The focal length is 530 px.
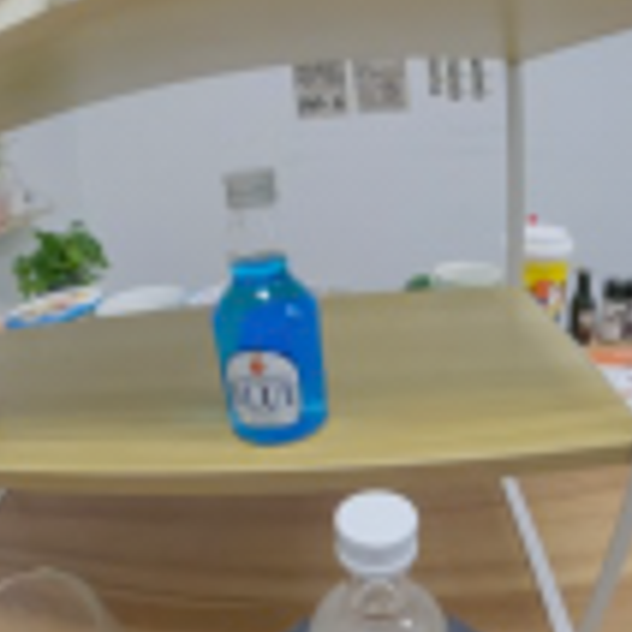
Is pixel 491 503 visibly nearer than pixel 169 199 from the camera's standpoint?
Yes

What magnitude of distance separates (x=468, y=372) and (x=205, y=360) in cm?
13.7

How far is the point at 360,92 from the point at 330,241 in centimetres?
59.5

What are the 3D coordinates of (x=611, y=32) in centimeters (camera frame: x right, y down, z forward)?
(11.7, -12.3, 16.6)

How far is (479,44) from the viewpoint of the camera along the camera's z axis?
24.4 centimetres

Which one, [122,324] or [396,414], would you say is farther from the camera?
[122,324]

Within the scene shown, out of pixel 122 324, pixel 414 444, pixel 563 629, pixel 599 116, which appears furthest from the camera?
pixel 599 116

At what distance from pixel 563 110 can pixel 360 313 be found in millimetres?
1900

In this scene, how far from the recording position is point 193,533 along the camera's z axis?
1.210ft

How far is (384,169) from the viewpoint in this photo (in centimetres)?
191.7

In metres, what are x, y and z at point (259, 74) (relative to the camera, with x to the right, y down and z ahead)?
(-0.228, -0.917, 1.816)

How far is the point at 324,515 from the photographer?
14.76 inches

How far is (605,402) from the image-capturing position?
0.639 feet

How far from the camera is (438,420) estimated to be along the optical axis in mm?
198

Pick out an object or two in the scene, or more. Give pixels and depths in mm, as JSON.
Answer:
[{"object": "blue bottle", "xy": [271, 348], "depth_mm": 178}, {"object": "two-tier wooden shelf", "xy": [414, 378], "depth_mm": 234}]

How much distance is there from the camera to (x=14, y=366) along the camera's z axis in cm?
30.6

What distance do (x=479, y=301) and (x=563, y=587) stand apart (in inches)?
7.78

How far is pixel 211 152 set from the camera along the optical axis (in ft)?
6.34
